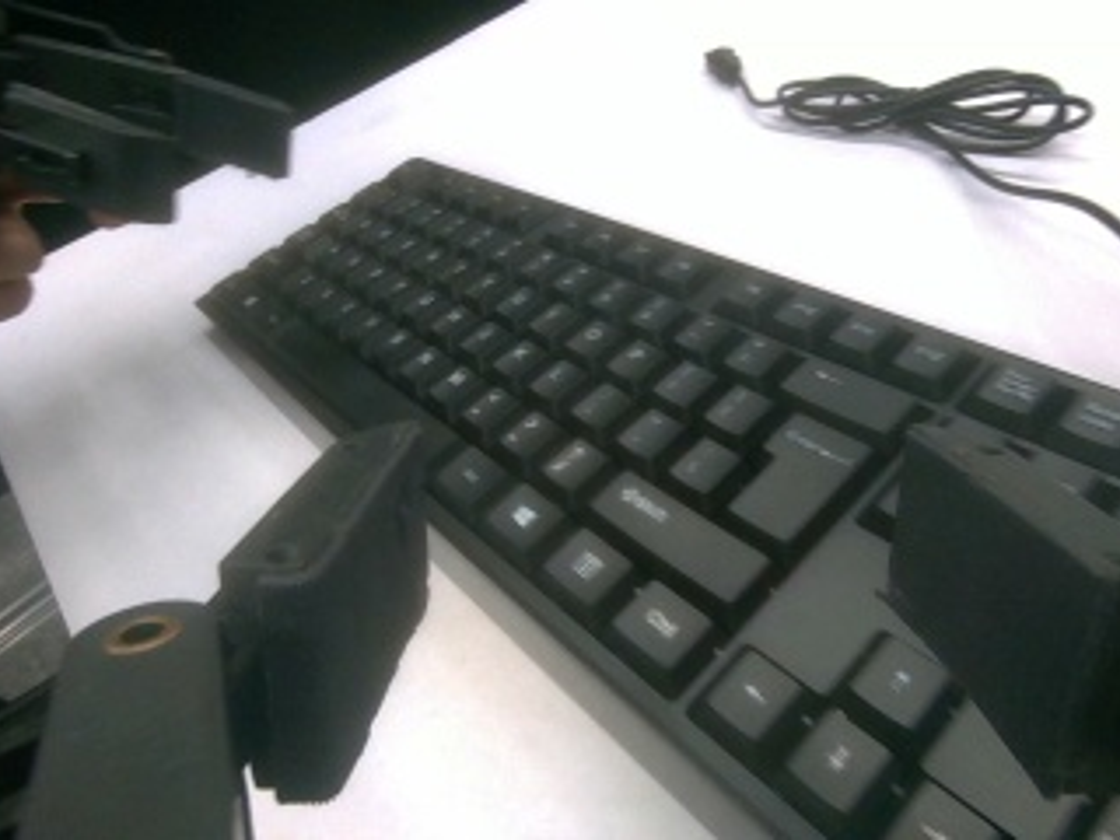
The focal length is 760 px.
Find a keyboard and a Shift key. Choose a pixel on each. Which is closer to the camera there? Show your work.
Keyboard: at (666, 404), depth ~ 20.7 cm
Shift key: at (659, 530), depth ~ 17.8 cm
Depths: 17.8 < 20.7
Closer: Shift key
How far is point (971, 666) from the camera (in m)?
0.083
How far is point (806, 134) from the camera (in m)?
0.338
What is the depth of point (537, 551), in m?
0.184
